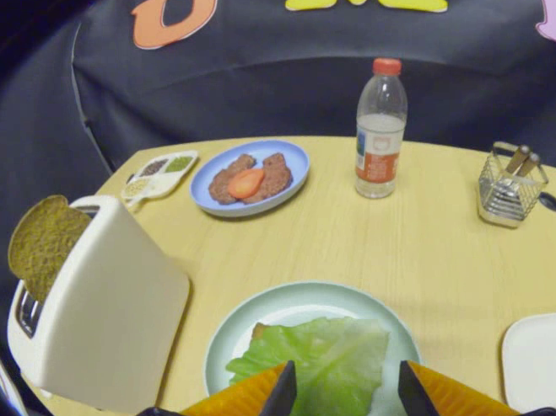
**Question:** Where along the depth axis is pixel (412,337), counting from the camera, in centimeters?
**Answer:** It's roughly 18.3 centimeters from the lens.

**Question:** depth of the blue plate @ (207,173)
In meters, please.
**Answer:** Looks like 0.481 meters.

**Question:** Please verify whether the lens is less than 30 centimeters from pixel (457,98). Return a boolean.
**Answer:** False

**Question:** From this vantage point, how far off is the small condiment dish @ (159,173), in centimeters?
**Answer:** About 52.6 centimeters.

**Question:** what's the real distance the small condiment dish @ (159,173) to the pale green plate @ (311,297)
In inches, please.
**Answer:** My estimate is 17.2 inches.

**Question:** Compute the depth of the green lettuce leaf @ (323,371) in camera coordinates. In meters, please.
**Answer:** Close to 0.182 meters.

